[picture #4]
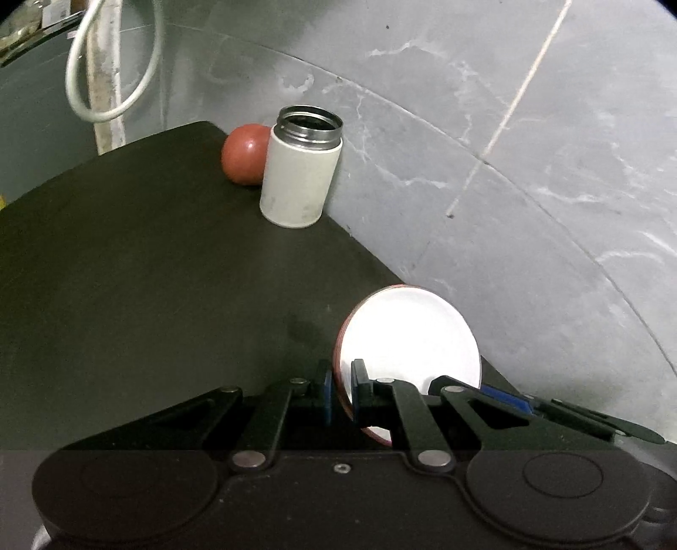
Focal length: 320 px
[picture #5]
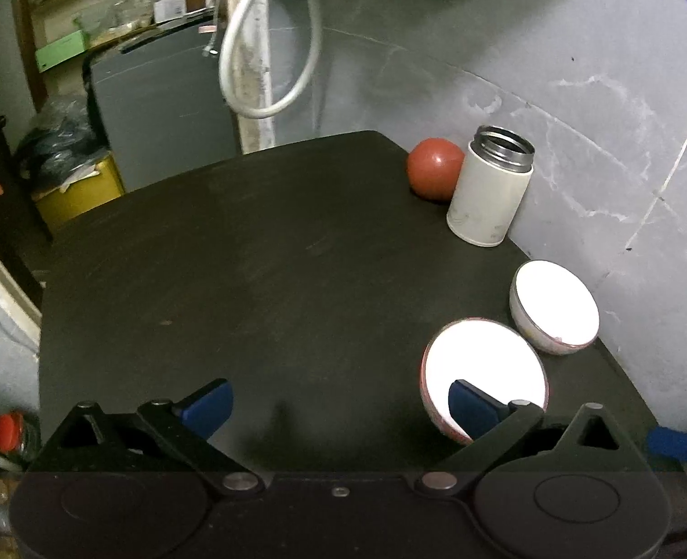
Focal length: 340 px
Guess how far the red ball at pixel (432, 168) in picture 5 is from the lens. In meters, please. 0.332
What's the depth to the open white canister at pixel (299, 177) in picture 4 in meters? 0.266
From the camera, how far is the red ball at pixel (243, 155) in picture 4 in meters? 0.288
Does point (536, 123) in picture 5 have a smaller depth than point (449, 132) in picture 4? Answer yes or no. no
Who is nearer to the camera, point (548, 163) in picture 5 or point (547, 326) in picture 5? point (547, 326) in picture 5
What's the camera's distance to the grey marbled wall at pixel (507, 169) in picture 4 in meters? 0.193
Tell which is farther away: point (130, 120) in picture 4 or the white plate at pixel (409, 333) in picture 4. point (130, 120) in picture 4
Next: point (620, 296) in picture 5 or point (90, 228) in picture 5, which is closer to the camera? point (620, 296) in picture 5
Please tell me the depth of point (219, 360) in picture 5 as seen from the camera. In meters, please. 0.232
